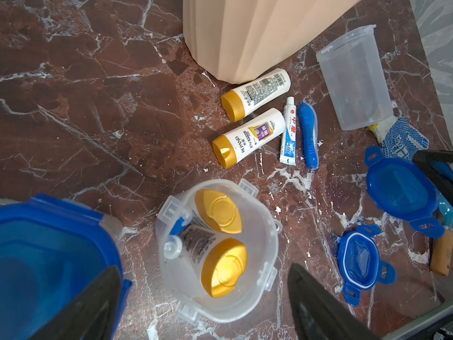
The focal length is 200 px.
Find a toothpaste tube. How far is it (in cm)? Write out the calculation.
Position in the image: (290, 111)
Edge pixels: (287, 163), (288, 97)
Apparent size = sqrt((288 - 287)**2 + (163 - 97)**2) = 66 px
True size ~ 10.5 cm
Depth = focal length * true size / apparent size = 200 * 10.5 / 66 = 31.8 cm
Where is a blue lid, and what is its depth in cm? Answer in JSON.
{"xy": [12, 265], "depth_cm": 9.1}
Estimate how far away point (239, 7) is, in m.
0.179
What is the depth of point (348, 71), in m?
0.320
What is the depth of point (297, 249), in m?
0.301
